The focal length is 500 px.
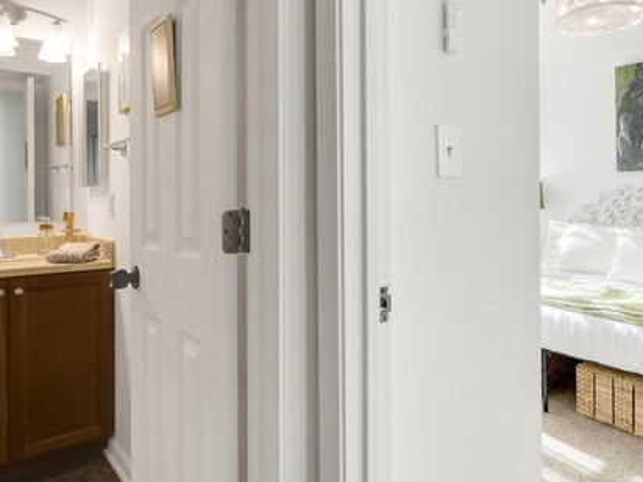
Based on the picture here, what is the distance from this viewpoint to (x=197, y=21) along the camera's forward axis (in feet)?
3.75

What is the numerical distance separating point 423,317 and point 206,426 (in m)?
0.53

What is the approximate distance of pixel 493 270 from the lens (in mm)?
1301

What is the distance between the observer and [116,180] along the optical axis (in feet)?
7.60

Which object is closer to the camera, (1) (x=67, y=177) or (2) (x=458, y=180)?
(2) (x=458, y=180)

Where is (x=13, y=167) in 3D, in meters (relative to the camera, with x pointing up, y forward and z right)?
(0.38, 2.73, -1.55)

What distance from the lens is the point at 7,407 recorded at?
7.42ft

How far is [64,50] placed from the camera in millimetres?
2742

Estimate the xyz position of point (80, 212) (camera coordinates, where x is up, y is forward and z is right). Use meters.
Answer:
(0.15, 2.81, -1.26)

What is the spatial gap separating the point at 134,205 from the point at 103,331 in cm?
111

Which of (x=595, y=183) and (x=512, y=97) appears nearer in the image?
(x=512, y=97)

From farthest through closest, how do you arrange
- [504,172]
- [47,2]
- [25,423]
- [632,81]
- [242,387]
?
[632,81]
[47,2]
[25,423]
[504,172]
[242,387]

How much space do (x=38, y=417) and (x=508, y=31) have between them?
93.9 inches

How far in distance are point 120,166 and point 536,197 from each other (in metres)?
1.71

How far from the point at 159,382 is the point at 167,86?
0.77 metres

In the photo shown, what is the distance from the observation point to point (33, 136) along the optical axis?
9.04 feet

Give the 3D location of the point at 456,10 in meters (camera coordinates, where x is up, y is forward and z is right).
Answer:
(0.56, 1.17, 0.33)

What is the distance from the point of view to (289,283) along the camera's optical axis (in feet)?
3.10

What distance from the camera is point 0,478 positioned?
2343mm

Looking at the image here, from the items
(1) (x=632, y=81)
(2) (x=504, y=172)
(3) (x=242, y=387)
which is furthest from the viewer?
(1) (x=632, y=81)

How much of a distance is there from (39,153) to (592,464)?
310 centimetres

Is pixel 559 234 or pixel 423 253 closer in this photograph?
pixel 423 253

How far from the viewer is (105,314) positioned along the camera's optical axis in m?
2.46
